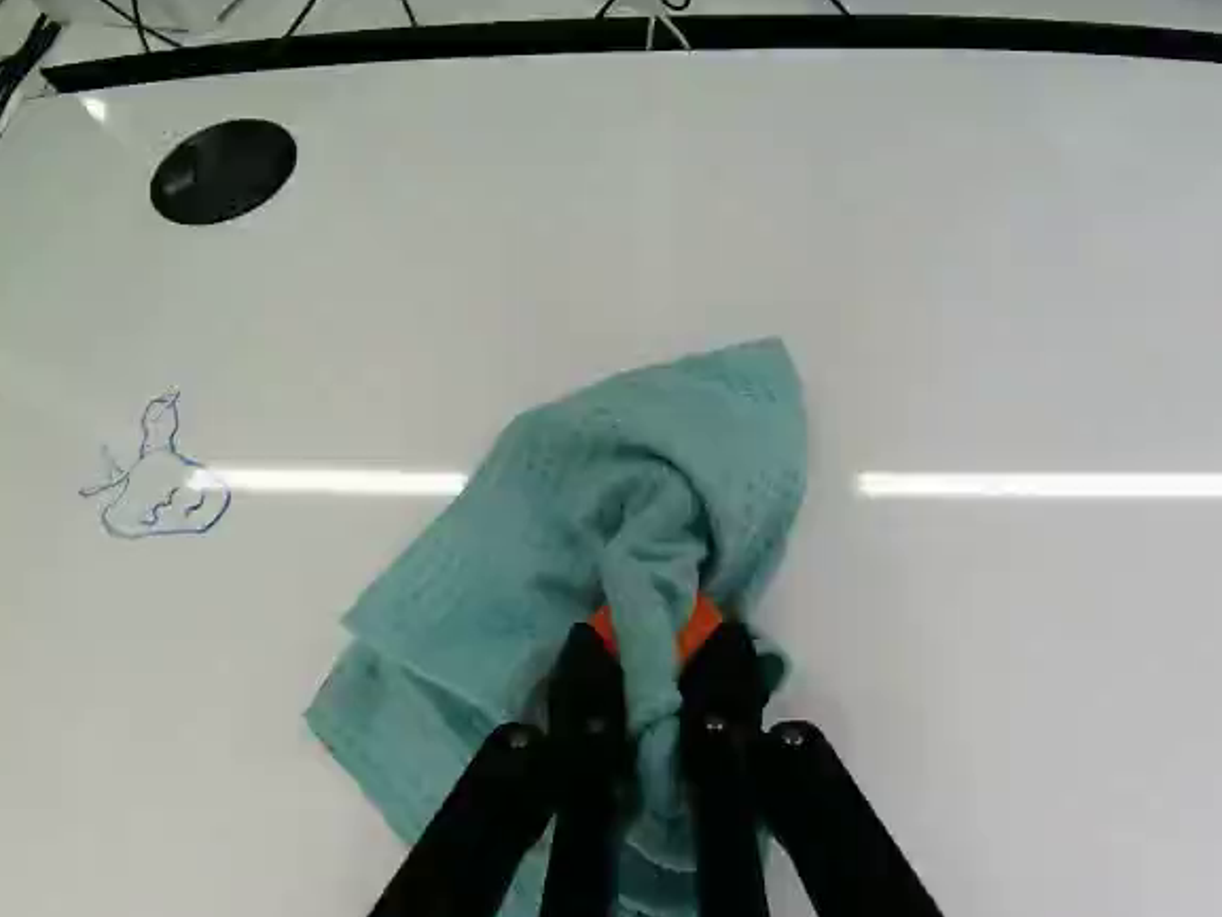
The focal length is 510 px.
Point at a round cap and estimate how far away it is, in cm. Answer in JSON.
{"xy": [223, 172], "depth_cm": 29.6}
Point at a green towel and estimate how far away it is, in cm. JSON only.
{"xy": [532, 547], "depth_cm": 18.8}
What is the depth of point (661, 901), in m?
0.153
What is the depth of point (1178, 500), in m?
0.223
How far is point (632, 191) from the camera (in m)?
0.286
